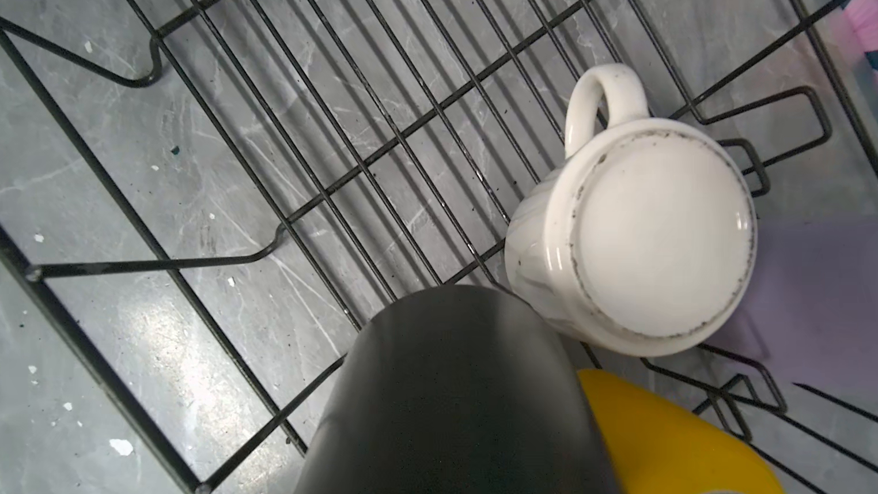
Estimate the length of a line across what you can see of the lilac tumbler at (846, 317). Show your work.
Real size ≈ 7.2 cm
Edges: (846, 216), (846, 389)
Size in the image = 389 - 216 = 173 px
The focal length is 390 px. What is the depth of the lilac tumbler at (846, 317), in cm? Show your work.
Distance = focal length · real size / size in the image = 390 · 7.2 / 173 = 16.2 cm
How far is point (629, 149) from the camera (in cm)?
13.7
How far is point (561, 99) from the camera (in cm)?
24.2
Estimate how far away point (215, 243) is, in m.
0.227
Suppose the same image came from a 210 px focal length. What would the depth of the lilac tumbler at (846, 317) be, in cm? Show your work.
Distance = focal length · real size / size in the image = 210 · 7.2 / 173 = 8.7 cm
